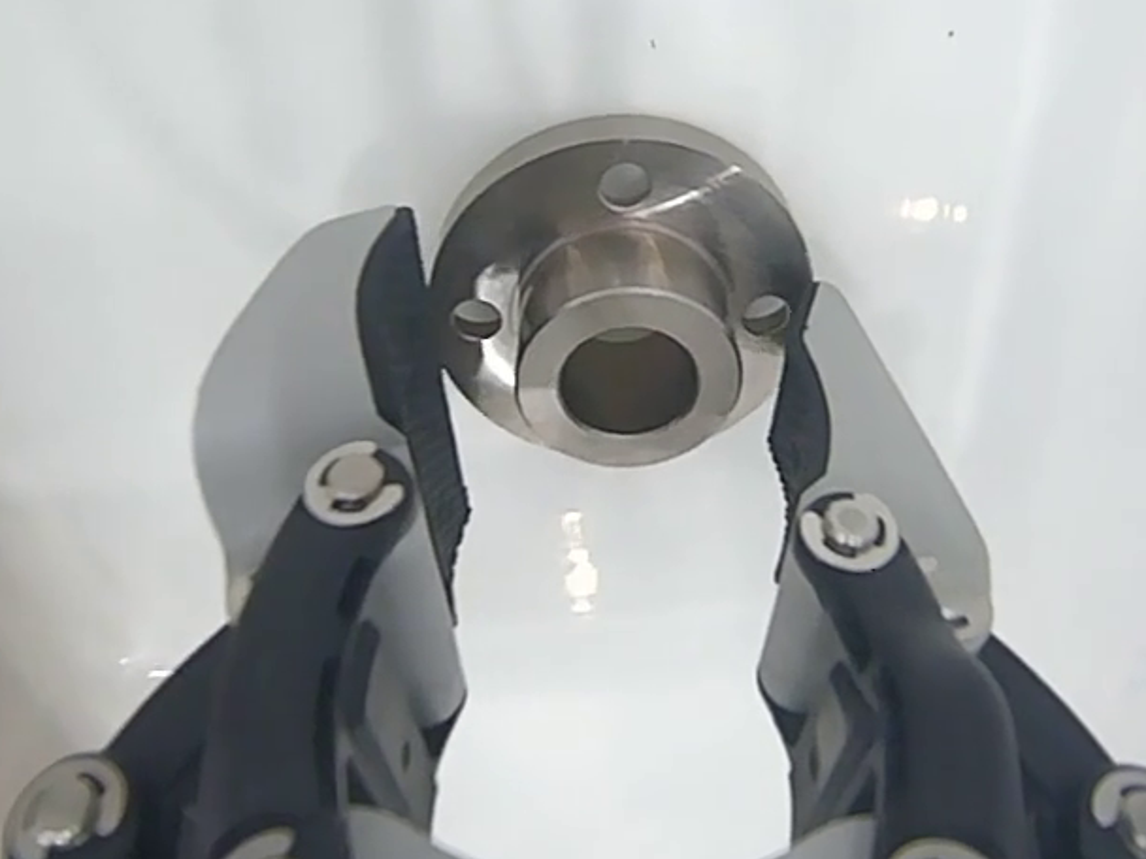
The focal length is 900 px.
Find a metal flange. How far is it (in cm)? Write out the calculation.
Location: (619, 283)
Edges: (559, 453), (672, 124)
Size in the image = √((672 − 559)² + (453 − 124)²) = 348 px
True size ≈ 4.9 cm
Depth = focal length × true size ÷ size in the image = 900 × 4.9 ÷ 348 = 12.7 cm
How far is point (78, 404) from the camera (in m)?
0.145
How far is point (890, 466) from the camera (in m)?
0.099
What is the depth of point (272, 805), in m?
0.064
